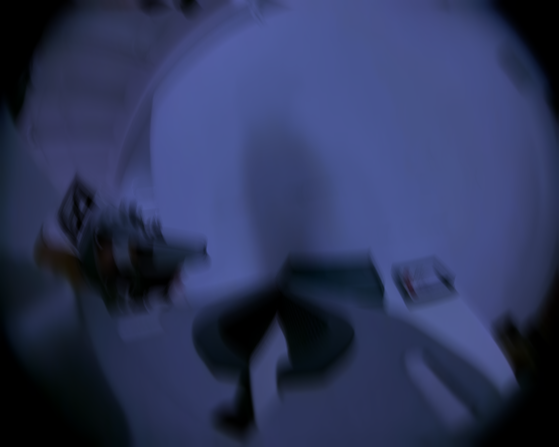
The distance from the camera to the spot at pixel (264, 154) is 37.7 centimeters.
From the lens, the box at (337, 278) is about 29.2 centimeters away.
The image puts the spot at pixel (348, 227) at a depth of 33.3 centimeters.
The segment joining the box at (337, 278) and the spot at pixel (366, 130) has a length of 38.3 centimeters.
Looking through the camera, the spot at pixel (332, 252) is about 36.2 centimeters away.
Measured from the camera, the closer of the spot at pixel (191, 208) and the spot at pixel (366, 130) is the spot at pixel (366, 130).
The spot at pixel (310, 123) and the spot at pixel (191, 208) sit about 60.2 centimeters from each other.
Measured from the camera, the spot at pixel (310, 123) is 30.9 centimeters away.
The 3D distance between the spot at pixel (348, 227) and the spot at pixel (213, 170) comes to 50.9 centimeters.
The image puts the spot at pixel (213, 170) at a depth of 46.3 centimeters.
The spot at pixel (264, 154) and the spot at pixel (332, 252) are 35.6 centimeters apart.
